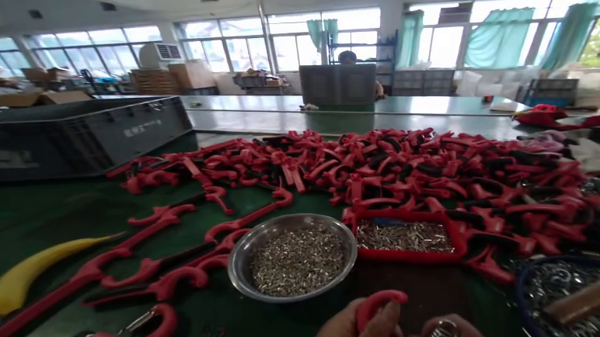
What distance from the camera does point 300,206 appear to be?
588 mm

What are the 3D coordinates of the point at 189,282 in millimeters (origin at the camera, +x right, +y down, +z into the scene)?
(-156, 221, 410)

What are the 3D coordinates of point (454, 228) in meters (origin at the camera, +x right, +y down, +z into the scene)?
(0.270, 0.140, 0.390)

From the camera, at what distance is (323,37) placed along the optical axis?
5.154 metres

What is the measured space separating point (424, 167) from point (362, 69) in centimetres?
158.3

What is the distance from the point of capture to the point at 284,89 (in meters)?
5.816

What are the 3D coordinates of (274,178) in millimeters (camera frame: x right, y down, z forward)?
(-62, 33, 679)

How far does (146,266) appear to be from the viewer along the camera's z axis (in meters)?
0.445

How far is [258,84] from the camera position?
6647 mm

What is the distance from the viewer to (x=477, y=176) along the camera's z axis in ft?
1.805

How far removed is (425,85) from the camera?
170.25 inches

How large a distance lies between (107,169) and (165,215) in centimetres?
41.4

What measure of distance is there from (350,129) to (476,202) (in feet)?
3.743

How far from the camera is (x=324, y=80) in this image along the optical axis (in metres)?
1.892

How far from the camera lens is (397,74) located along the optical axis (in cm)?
479.2
